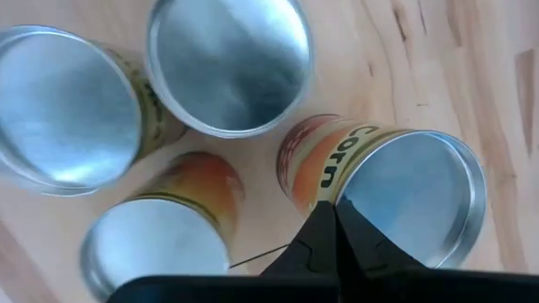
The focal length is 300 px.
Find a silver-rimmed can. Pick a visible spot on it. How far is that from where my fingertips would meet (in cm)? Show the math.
Where the fingertips would meet: pixel (328, 216), depth ≈ 10.9 cm
Silver-rimmed can: pixel (229, 60), depth ≈ 12.0 cm
Forward = object depth - fingertip depth = 12.0 - 10.9 = 1.1 cm
Right of the fingertips ≈ -3.8 cm
Down from the fingertips ≈ -6.0 cm
Total distance = √(forward² + right² + down²) = √(1.1² + (-3.8)² + (-6.0)²) = 7.2 cm
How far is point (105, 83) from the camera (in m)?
0.12
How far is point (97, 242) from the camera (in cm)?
13.2
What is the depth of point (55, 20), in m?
0.19
